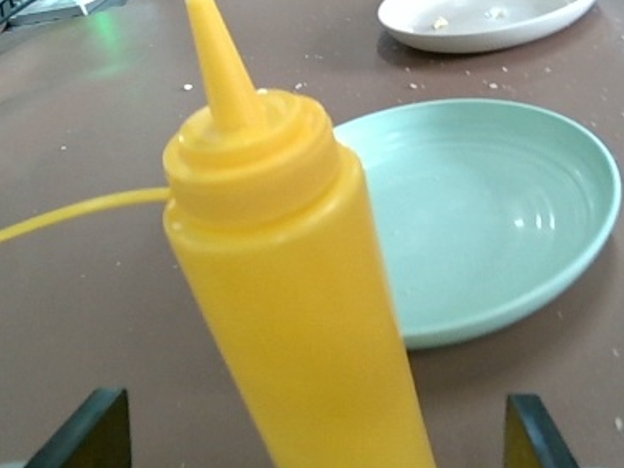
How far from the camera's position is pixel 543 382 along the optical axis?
247 mm

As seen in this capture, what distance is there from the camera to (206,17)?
0.403ft

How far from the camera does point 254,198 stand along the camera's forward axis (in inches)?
5.03

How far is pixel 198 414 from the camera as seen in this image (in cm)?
28.6

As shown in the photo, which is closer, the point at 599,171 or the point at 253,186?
the point at 253,186

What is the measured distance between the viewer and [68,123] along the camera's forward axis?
617 millimetres

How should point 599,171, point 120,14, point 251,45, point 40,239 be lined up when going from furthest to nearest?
point 120,14 > point 251,45 > point 40,239 > point 599,171

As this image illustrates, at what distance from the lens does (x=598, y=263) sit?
0.944ft

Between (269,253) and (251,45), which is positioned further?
(251,45)

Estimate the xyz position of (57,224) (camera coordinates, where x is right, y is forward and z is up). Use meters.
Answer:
(-0.175, 0.460, 0.007)

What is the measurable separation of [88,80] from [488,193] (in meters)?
0.520

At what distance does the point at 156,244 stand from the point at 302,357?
0.897ft

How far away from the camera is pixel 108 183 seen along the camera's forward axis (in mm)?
491

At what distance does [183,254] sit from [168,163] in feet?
0.064

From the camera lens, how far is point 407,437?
18.4cm

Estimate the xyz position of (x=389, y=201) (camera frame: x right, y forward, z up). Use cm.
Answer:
(4.4, 36.3, 1.9)

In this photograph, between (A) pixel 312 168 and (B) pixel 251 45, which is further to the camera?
(B) pixel 251 45

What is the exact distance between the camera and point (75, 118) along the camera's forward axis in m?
0.621

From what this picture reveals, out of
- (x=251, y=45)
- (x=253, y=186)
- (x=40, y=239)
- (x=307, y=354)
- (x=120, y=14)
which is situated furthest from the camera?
(x=120, y=14)

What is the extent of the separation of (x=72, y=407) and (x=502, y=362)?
19.5 cm

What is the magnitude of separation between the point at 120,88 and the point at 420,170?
400mm

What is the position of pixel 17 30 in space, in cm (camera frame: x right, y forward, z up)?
(-46.1, 101.6, 32.0)
